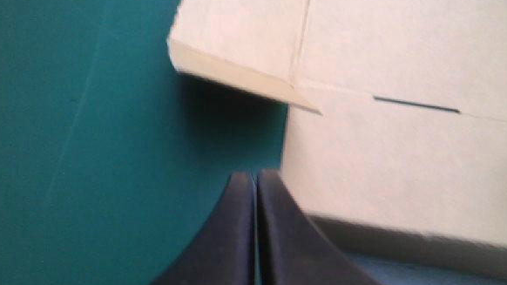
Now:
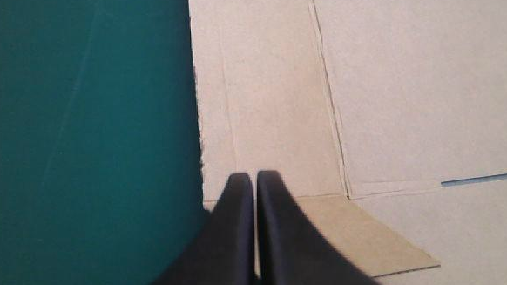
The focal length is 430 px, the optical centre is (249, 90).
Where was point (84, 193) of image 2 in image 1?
[84, 215]
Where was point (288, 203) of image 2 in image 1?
on the gripper
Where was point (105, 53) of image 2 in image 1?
[108, 75]
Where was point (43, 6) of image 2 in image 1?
[48, 28]
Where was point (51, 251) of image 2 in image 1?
[51, 273]
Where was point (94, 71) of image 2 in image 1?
[96, 92]
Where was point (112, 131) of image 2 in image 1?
[114, 152]
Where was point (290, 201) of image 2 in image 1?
on the gripper
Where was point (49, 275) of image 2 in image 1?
out of view
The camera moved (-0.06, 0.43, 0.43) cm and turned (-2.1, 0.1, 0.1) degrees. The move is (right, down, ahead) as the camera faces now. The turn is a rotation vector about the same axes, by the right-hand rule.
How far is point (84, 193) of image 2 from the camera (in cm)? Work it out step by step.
Match in image 1: (84, 215)
Lens distortion: small
Corrected for the turn = (84, 215) rotated by (2.1, -0.1, -0.1) degrees = (85, 198)
Disparity in y = 198 - 193 = 5 px, too small to triangulate
Estimated depth: about 29.2 cm
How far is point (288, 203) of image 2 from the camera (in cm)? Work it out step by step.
Match in image 1: it moves with the camera, so can't triangulate
Estimated depth: about 9.6 cm
